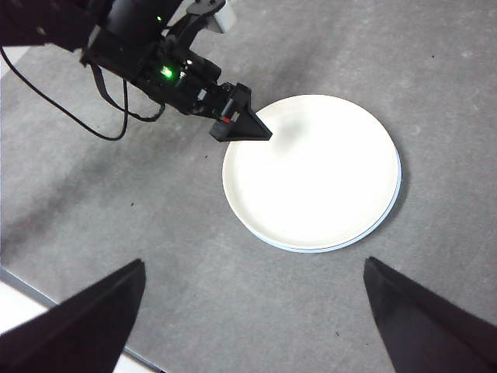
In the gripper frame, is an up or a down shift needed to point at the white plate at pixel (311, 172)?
down
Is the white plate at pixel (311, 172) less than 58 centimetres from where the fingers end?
yes
